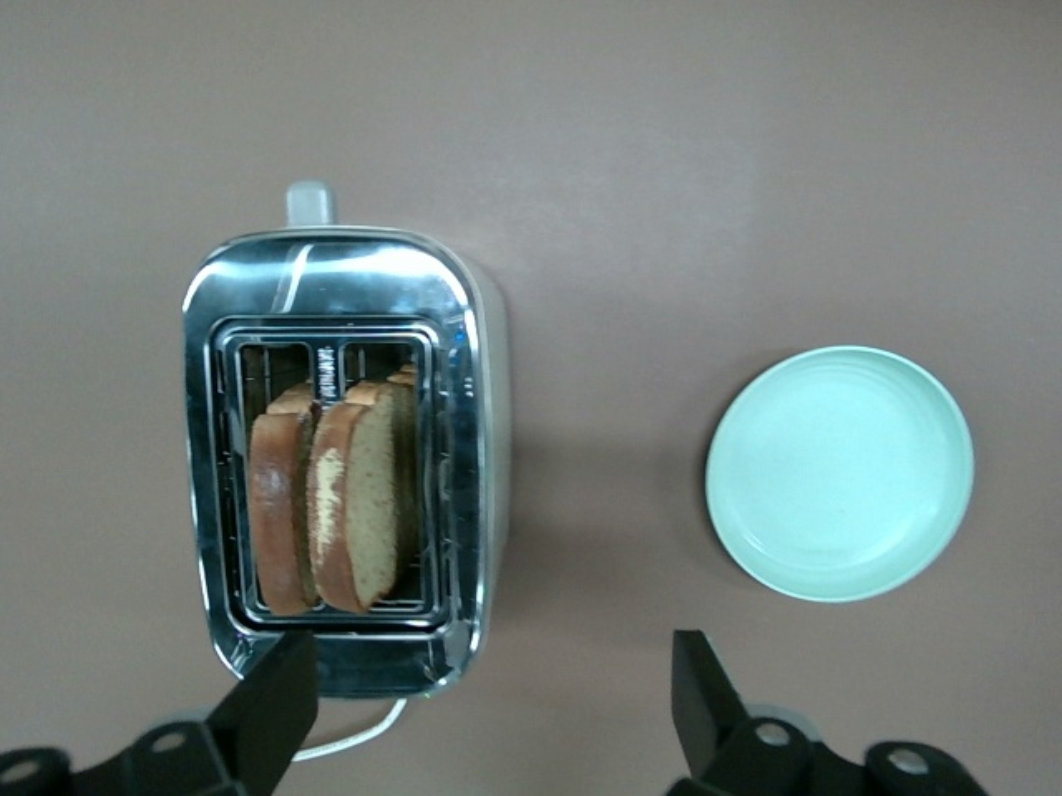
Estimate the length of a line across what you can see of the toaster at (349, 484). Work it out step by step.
Physical span ≈ 24.4 cm
Edges: (341, 226), (357, 697)
Apparent span = sqrt((357 - 341)^2 + (697 - 226)^2) = 471 px
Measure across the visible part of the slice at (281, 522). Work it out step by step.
Physical span ≈ 10.5 cm
Edges: (281, 614), (283, 393)
Apparent span = sqrt((283 - 281)^2 + (614 - 393)^2) = 221 px
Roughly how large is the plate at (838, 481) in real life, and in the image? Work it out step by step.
Physical span ≈ 19.9 cm
Edges: (707, 474), (973, 474)
Apparent span = 973 - 707 = 266 px
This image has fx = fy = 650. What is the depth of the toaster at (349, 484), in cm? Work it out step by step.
Distance from the camera = focal length * physical span / apparent span = 650 * 24.4 / 471 = 33.7 cm
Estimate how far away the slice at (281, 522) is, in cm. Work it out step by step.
Distance from the camera = focal length * physical span / apparent span = 650 * 10.5 / 221 = 30.9 cm
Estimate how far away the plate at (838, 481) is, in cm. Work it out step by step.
Distance from the camera = focal length * physical span / apparent span = 650 * 19.9 / 266 = 48.6 cm
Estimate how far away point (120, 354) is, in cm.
50.1
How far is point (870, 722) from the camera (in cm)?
53.6
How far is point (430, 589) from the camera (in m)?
0.335
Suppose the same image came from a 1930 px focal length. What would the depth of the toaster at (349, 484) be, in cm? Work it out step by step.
Distance from the camera = focal length * physical span / apparent span = 1930 * 24.4 / 471 = 100.0 cm
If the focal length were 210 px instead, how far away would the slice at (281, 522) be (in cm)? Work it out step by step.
Distance from the camera = focal length * physical span / apparent span = 210 * 10.5 / 221 = 10.0 cm
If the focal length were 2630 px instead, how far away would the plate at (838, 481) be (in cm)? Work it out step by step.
Distance from the camera = focal length * physical span / apparent span = 2630 * 19.9 / 266 = 196.8 cm
